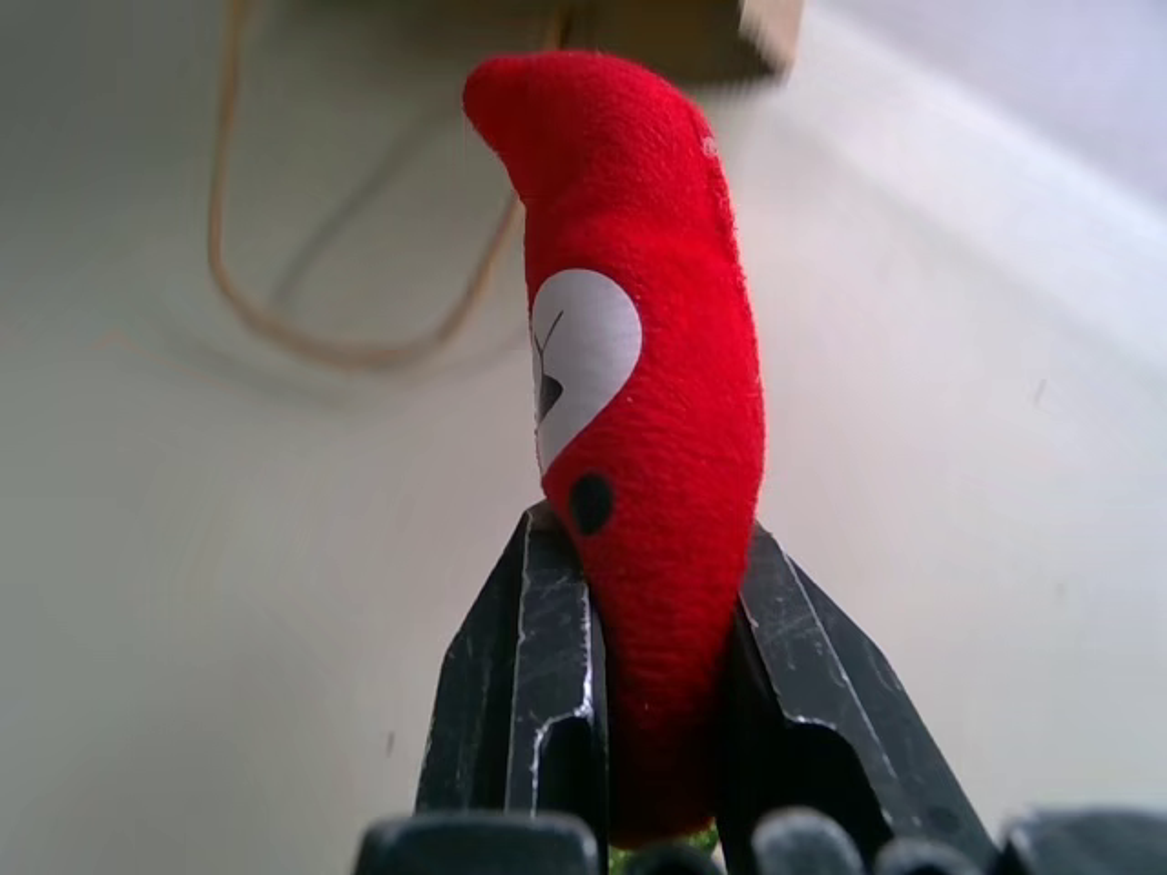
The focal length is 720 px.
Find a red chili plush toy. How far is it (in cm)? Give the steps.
Pixel: (650, 432)
Edges: (538, 457), (763, 412)
Size in pixels = √((763 - 538)² + (457 - 412)²) = 229 px
Real size ≈ 2.2 cm
Distance = focal length · real size / size in pixels = 720 · 2.2 / 229 = 6.9 cm
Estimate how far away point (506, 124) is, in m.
0.098
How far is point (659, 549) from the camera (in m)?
0.062
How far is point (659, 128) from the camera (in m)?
0.080
